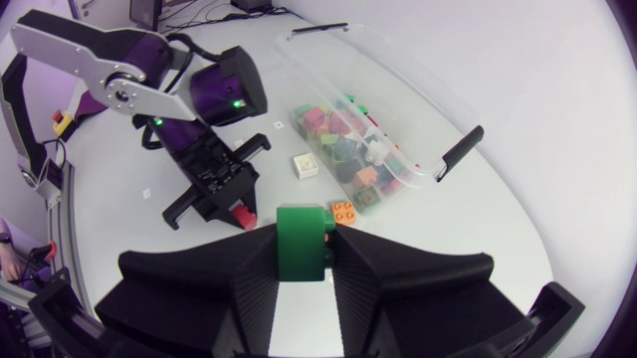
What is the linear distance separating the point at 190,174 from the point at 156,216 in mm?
185

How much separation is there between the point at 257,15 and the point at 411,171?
2.936ft

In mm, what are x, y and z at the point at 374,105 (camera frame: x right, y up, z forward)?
(124, 118, 408)

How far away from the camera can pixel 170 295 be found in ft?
0.124

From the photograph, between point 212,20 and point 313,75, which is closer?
point 313,75

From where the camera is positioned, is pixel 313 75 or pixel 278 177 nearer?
pixel 313 75

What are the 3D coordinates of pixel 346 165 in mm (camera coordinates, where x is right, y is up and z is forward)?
(50, 3, 302)

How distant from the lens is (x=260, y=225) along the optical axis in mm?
321

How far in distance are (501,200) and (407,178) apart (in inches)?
15.92

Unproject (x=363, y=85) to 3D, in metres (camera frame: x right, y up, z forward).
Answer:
(0.105, 0.159, 0.407)

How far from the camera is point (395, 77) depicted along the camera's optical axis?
1.110ft

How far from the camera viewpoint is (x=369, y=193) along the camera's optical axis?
0.928ft

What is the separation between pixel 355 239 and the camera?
71mm

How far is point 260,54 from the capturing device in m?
0.577

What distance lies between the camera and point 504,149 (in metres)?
0.392

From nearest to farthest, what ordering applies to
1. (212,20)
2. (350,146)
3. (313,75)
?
(313,75), (350,146), (212,20)

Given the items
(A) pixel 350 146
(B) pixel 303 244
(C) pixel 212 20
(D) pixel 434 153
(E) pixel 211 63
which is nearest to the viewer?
(B) pixel 303 244

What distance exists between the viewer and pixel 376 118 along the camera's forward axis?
415 millimetres

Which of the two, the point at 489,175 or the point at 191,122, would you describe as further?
the point at 489,175

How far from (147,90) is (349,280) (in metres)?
0.200

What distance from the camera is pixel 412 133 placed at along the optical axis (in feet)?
1.171

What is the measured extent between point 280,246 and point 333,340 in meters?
0.254

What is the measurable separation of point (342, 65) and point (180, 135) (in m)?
0.323
